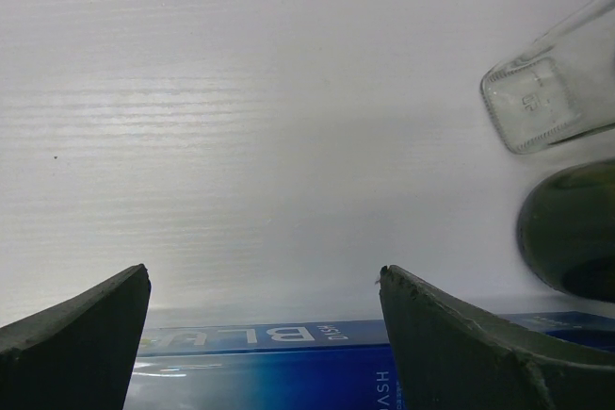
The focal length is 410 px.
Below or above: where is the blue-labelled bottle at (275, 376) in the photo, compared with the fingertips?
below
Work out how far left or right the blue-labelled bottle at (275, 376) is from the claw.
right 5 millimeters
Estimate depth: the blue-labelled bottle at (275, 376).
165 millimeters
